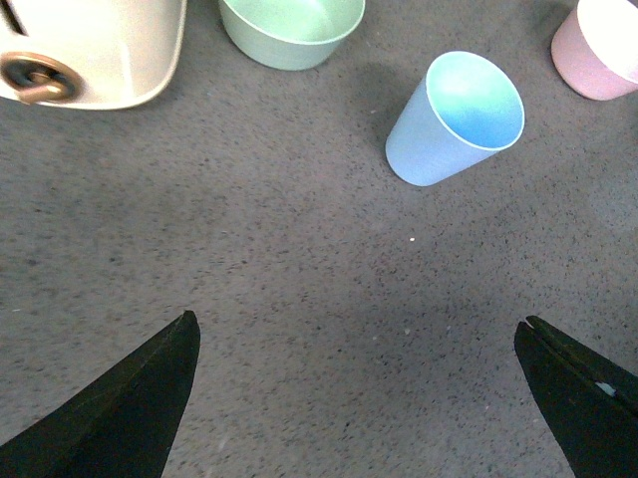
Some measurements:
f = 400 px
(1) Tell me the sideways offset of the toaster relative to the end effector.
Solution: left: 13.6 cm
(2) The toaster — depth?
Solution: 20.4 cm
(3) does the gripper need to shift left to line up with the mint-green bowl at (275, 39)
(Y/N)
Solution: Y
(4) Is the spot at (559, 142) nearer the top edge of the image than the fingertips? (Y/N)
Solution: Y
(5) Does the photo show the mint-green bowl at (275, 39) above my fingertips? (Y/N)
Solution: Y
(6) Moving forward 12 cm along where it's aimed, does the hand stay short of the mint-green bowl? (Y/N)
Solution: Y
